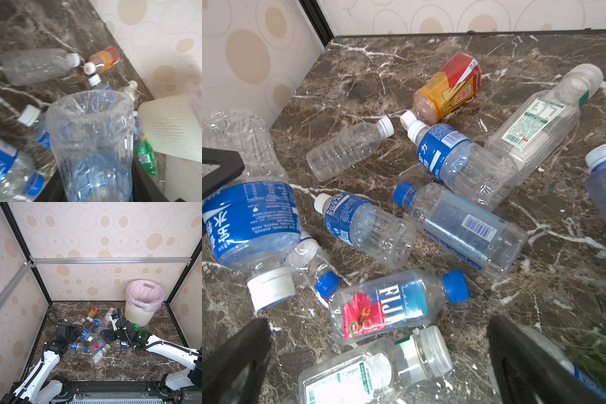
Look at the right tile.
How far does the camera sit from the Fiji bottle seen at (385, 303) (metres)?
0.250
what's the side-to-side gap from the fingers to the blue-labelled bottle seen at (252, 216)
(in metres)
0.092 left
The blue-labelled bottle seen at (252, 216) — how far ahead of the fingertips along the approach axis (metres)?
0.084
